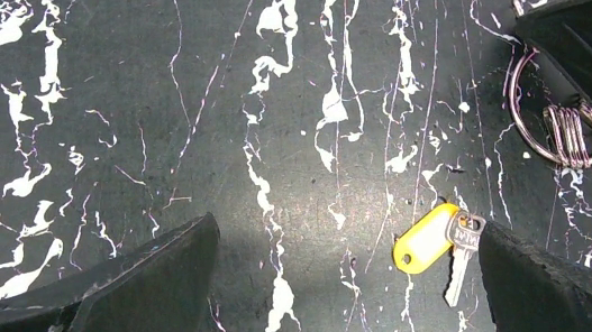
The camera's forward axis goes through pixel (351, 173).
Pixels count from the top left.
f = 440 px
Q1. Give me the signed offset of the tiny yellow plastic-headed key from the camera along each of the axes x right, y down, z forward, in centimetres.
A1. 4.0, 3.9, 24.3

